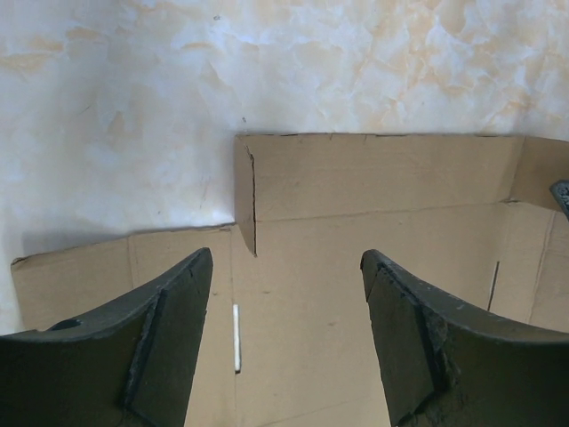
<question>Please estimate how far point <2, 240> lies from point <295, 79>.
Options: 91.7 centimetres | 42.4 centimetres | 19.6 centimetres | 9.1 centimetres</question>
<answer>19.6 centimetres</answer>
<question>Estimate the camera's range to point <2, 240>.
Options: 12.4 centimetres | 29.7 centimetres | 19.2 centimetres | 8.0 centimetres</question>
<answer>19.2 centimetres</answer>
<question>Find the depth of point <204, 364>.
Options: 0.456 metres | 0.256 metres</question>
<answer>0.256 metres</answer>
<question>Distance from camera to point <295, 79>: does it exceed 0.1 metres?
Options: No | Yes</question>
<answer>Yes</answer>
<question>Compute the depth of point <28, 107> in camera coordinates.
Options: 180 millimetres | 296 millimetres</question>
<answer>180 millimetres</answer>
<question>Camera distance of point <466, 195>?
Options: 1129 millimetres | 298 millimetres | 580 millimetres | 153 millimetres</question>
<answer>298 millimetres</answer>
